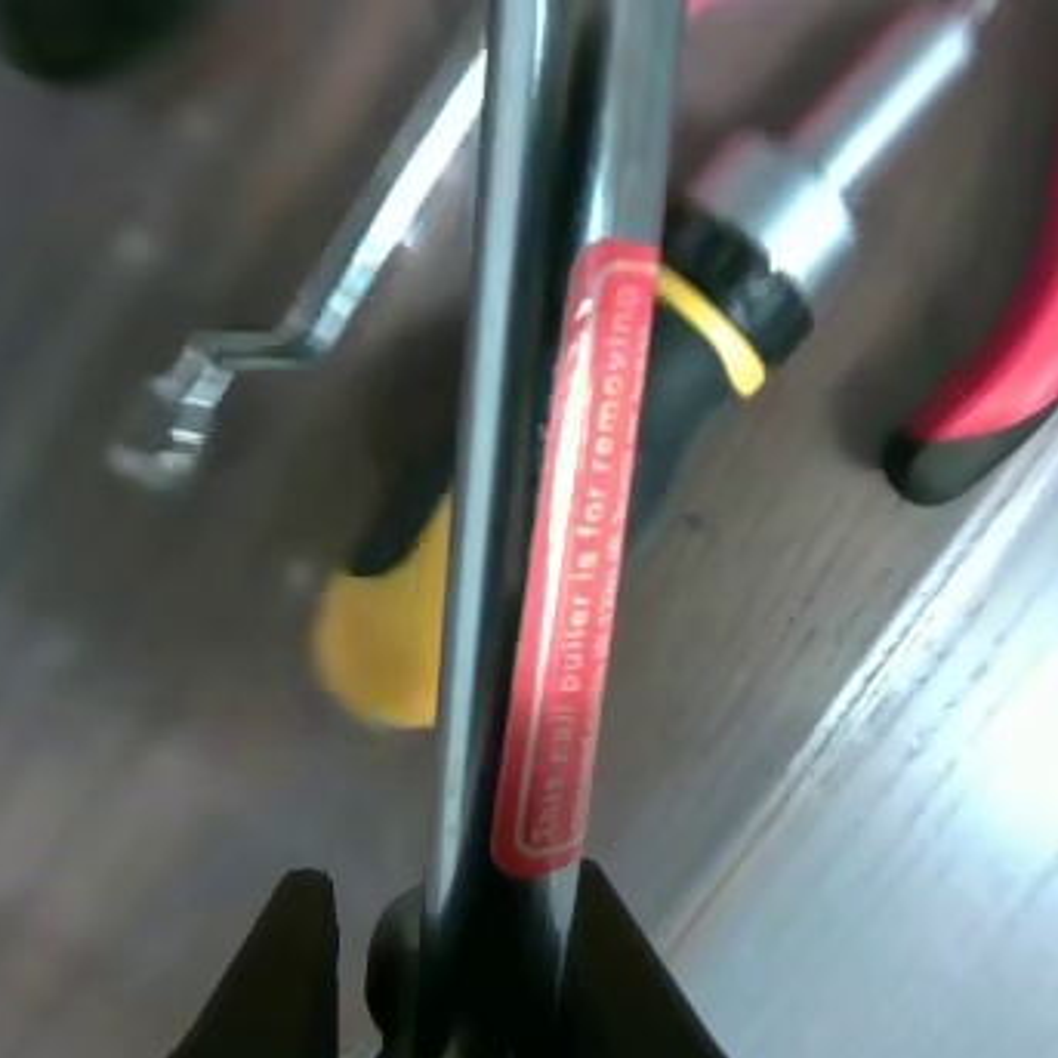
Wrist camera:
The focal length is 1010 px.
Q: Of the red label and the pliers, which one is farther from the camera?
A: The pliers.
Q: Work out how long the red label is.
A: 43 millimetres.
